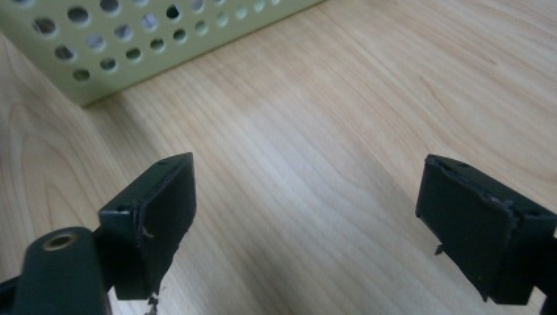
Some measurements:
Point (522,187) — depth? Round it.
16 centimeters
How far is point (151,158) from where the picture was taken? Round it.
16 centimeters
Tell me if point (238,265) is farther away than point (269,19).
no
